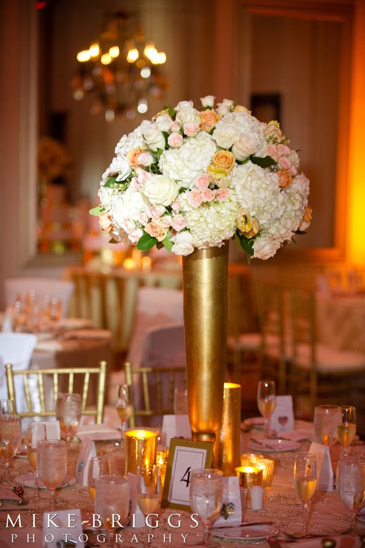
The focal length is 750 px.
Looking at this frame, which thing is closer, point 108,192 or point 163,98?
point 108,192

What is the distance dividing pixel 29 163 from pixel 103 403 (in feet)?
19.0

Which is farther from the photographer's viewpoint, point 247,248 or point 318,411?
point 318,411

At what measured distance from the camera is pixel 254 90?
365 inches

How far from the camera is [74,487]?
77.7 inches

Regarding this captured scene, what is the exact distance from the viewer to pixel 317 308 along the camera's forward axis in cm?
609

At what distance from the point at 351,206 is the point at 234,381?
367 cm

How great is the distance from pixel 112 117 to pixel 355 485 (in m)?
8.67

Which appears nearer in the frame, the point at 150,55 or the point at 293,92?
the point at 150,55

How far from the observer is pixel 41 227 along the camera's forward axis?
29.3ft

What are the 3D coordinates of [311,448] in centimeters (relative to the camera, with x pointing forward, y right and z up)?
(209, 36, -48)

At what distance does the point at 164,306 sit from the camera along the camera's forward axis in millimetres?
4691

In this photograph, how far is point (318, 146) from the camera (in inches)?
356

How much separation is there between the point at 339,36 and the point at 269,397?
7420mm

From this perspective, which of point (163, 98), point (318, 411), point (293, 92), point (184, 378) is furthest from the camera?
point (163, 98)

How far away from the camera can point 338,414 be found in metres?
2.21

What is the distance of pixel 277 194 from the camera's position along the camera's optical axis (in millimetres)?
1817

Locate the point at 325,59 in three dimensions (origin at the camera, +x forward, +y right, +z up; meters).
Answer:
(9.09, 1.72, 2.59)

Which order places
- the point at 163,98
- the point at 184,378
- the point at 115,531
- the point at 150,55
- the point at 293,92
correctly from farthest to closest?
1. the point at 163,98
2. the point at 293,92
3. the point at 150,55
4. the point at 184,378
5. the point at 115,531

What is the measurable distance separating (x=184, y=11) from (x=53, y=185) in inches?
128

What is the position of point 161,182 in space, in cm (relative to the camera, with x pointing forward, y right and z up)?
(175, -5, 21)

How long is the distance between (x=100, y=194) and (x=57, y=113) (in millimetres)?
10438

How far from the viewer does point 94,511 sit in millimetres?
1772
